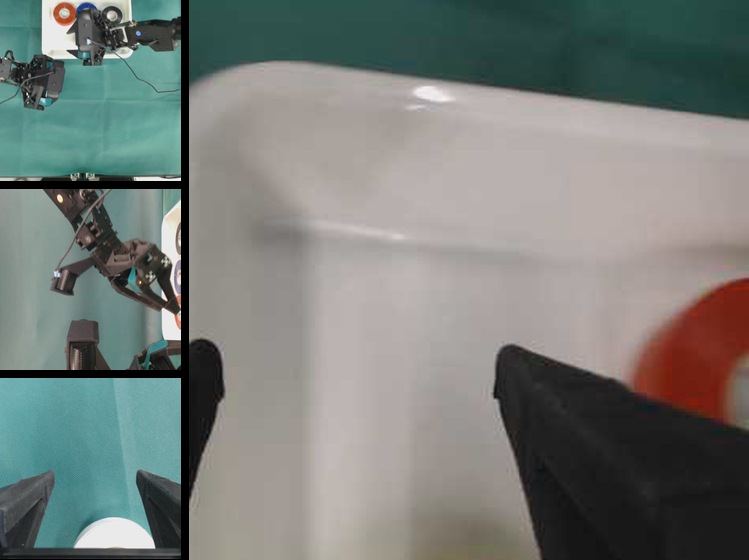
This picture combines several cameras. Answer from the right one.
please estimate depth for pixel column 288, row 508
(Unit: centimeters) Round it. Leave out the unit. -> 24
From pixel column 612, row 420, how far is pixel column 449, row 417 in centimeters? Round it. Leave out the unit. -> 15
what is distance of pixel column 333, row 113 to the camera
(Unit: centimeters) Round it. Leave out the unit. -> 24
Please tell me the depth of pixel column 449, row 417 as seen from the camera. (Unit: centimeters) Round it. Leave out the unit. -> 26
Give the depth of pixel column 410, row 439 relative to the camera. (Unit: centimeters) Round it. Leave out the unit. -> 26
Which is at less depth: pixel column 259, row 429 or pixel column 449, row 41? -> pixel column 259, row 429
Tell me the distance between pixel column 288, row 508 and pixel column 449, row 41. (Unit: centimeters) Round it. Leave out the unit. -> 14
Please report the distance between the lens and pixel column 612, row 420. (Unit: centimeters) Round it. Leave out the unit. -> 11
